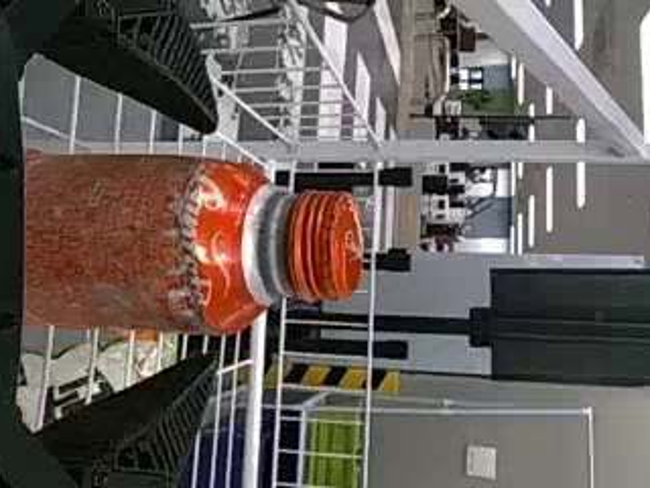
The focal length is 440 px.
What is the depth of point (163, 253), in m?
0.13
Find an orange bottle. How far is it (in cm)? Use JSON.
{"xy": [171, 245], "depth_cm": 13.0}
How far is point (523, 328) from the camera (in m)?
1.23
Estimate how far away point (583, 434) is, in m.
1.75
